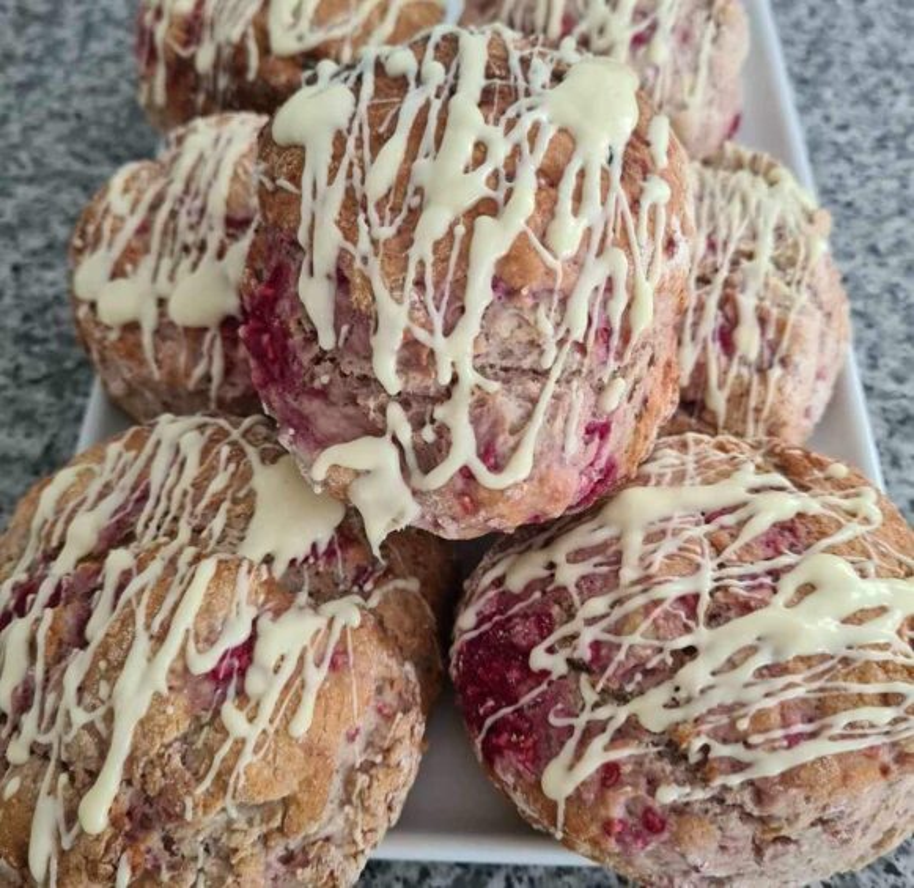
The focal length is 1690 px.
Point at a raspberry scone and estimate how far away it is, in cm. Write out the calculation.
Location: (469, 282)
Opposite edges: (445, 532), (493, 27)
Size in pixels = sqrt((493 - 445)^2 + (532 - 27)^2) = 507 px
True size: about 8.3 cm
Distance = focal length * true size / size in pixels = 1690 * 8.3 / 507 = 27.7 cm
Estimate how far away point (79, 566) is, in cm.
30.2
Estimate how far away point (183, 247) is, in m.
0.339
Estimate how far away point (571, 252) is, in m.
0.271
